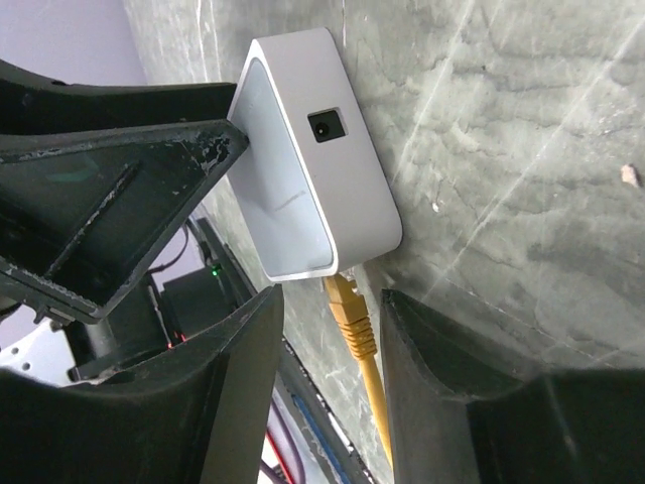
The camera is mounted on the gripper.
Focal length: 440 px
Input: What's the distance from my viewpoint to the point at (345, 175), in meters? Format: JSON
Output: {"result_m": 0.118}
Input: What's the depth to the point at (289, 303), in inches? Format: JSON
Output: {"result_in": 11.5}
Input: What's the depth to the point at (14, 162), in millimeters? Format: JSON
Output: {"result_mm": 137}
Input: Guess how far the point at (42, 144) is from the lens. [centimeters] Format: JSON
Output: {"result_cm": 14.0}
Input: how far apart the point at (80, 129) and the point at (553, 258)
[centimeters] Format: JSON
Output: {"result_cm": 19.6}
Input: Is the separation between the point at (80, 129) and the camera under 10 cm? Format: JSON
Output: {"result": false}
